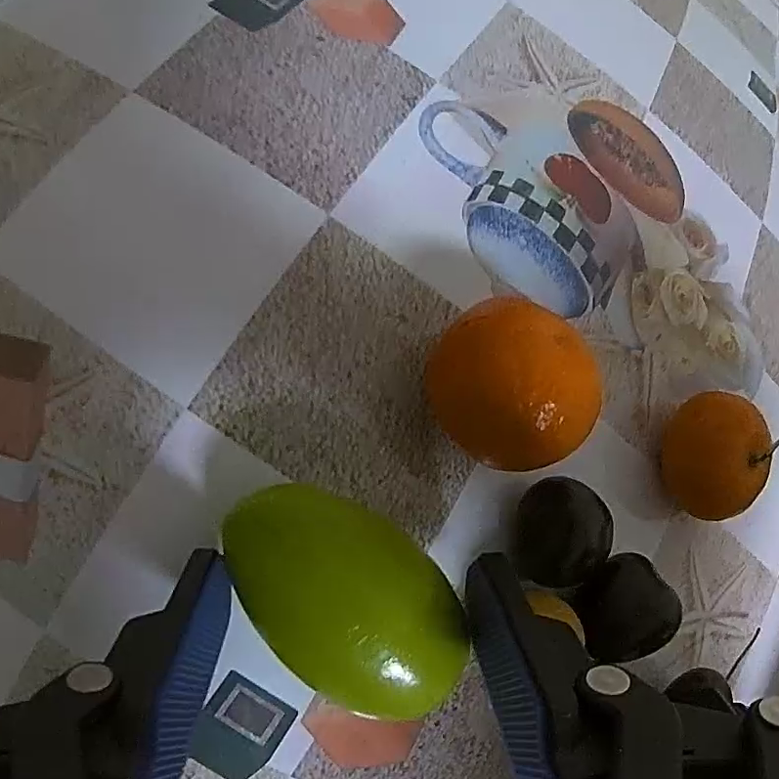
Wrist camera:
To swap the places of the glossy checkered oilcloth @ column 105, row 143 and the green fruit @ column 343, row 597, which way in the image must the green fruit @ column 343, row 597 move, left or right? left
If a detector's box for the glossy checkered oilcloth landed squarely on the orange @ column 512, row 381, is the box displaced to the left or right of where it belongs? right
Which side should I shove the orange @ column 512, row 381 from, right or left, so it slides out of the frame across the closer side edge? left
